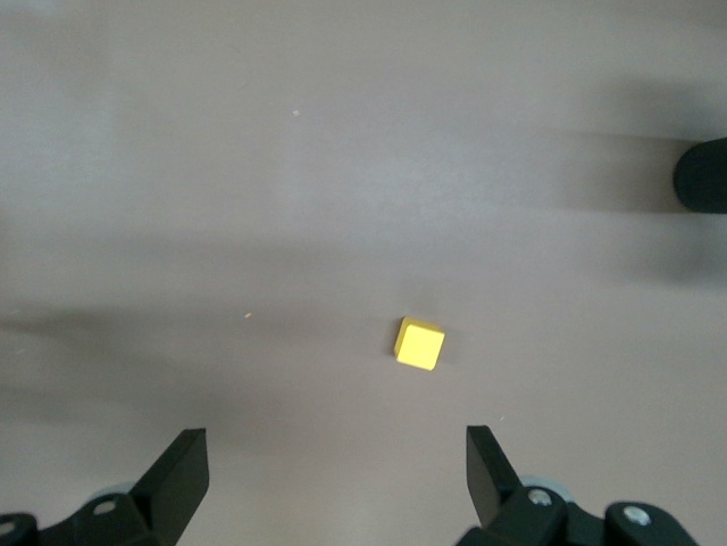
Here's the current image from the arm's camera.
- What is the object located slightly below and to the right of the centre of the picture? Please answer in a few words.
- A small yellow block
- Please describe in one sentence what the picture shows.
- A small yellow block rests on a plain grey surface, with black gripper fingers at the bottom edge and a rounded black object at the right edge.
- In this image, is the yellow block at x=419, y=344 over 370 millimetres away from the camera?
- Yes.
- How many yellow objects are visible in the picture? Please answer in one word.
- One
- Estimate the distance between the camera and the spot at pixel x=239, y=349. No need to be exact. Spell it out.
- Six hundred ten millimetres.
